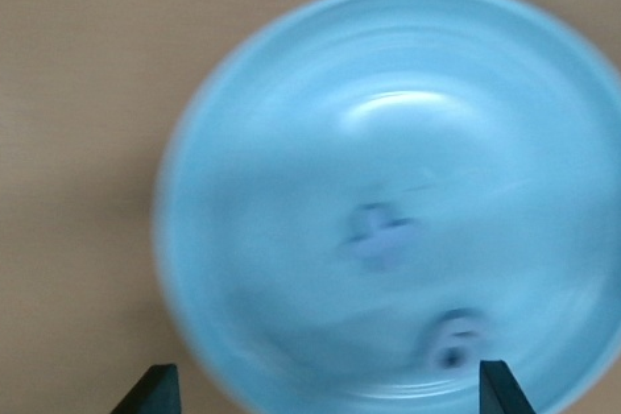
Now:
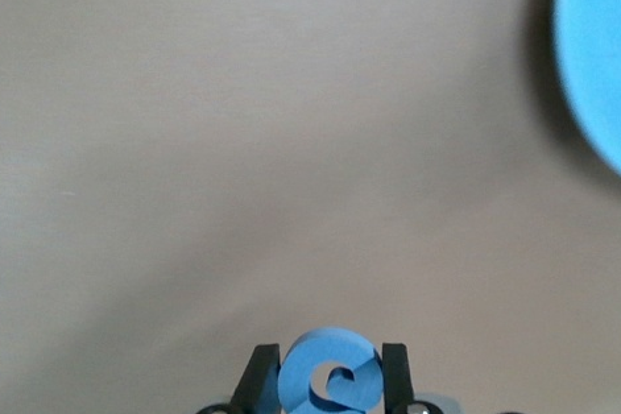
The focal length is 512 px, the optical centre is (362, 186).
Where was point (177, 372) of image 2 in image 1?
out of view
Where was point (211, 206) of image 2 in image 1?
out of view
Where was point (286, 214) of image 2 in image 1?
out of view
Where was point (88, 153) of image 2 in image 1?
out of view
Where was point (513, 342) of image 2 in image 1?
out of view
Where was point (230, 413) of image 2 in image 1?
on the gripper
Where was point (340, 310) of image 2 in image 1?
out of view
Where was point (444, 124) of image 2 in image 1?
[63, 245]
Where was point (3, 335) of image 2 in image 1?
out of view
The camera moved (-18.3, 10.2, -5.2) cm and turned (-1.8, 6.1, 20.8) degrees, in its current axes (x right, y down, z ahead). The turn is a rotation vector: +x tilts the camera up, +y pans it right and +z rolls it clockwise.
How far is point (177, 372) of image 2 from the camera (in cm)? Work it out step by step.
Same point in image 1: out of view, so can't triangulate
Estimated depth ≈ 26.4 cm
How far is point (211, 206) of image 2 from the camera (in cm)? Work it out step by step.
Same point in image 1: out of view, so can't triangulate
Estimated depth ≈ 25.0 cm
